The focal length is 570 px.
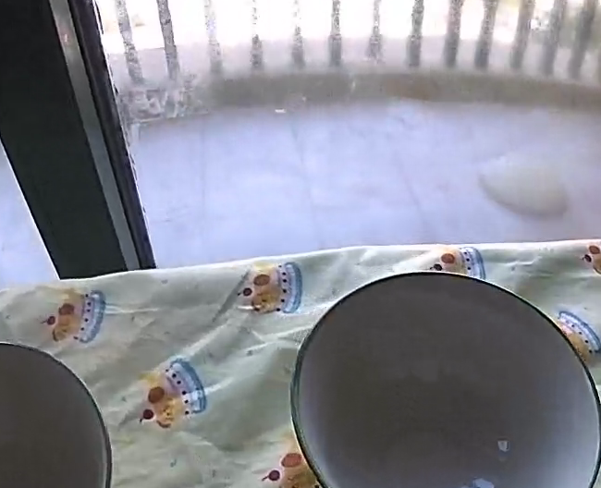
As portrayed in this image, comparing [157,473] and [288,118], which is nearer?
[157,473]

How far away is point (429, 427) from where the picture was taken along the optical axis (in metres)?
0.239

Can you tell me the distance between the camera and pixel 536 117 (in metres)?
0.599

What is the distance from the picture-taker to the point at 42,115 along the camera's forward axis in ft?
1.268

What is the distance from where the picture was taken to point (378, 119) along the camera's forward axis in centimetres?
56.3

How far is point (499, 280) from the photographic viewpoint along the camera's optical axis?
1.114 feet

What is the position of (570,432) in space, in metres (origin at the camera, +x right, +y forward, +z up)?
(0.113, 0.207, -0.071)

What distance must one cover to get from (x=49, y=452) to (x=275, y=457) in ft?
0.343

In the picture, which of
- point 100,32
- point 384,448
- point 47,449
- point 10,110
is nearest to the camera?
point 47,449

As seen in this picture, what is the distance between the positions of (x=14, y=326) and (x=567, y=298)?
34.1 cm

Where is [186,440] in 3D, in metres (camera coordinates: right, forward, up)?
(-0.055, 0.258, -0.094)

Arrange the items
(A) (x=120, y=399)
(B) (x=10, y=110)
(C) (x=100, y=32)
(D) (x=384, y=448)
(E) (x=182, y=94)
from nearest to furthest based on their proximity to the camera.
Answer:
(D) (x=384, y=448) → (A) (x=120, y=399) → (B) (x=10, y=110) → (C) (x=100, y=32) → (E) (x=182, y=94)

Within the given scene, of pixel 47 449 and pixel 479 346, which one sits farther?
pixel 479 346

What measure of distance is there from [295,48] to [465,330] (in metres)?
0.317

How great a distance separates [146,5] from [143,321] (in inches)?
10.40

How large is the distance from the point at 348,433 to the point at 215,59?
35.1 cm

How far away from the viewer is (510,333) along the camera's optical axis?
24.1cm

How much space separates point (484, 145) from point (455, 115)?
0.227 feet

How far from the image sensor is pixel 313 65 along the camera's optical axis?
491 mm

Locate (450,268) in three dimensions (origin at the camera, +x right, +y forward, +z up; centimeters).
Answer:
(9.2, 34.3, -1.2)

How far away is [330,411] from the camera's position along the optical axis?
216 mm

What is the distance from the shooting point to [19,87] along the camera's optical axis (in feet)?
1.201

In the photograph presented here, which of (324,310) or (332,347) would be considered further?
(324,310)
